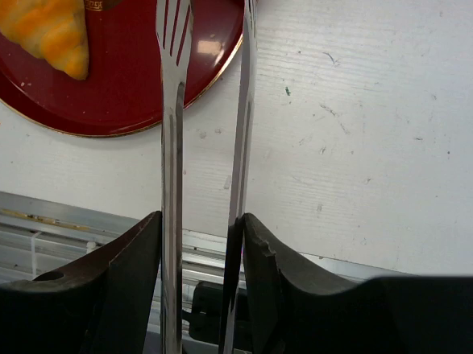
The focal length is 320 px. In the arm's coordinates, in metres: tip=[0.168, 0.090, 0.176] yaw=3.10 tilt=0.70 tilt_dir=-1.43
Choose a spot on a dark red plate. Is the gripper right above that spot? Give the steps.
Dark red plate: at (117, 101)
Where the gripper would land: (235, 169)
Offset right in the image ≈ -0.117 m
Offset up in the image ≈ 0.064 m
Image right, in the arm's axes = (cos(yaw), sin(yaw)) = (cos(3.10), sin(3.10)) = (-0.999, 0.042)
Image up, in the arm's axes = (-sin(yaw), cos(yaw)) = (-0.042, -0.999)
Move = offset right × image right + offset up × image up = -0.117 × (-0.999, 0.042) + 0.064 × (-0.042, -0.999) = (0.114, -0.069) m
Target = tip + move = (0.168, 0.090) + (0.114, -0.069) = (0.282, 0.021) m
Distance to move = √(0.114² + (-0.069)²) = 0.133 m
Lined up (within 0.02 m)? 0.133 ≥ 0.02, so no
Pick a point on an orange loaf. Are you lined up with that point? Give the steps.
Orange loaf: at (42, 18)
Where the gripper would land: (235, 169)
Offset right in the image ≈ -0.159 m
Offset up in the image ≈ 0.130 m
Image right, in the arm's axes = (cos(yaw), sin(yaw)) = (cos(3.10), sin(3.10)) = (-0.999, 0.042)
Image up, in the arm's axes = (-sin(yaw), cos(yaw)) = (-0.042, -0.999)
Move = offset right × image right + offset up × image up = -0.159 × (-0.999, 0.042) + 0.130 × (-0.042, -0.999) = (0.153, -0.137) m
Target = tip + move = (0.168, 0.090) + (0.153, -0.137) = (0.321, -0.047) m
Distance to move = √(0.153² + (-0.137)²) = 0.205 m
Lined up (within 0.02 m)? 0.205 ≥ 0.02, so no
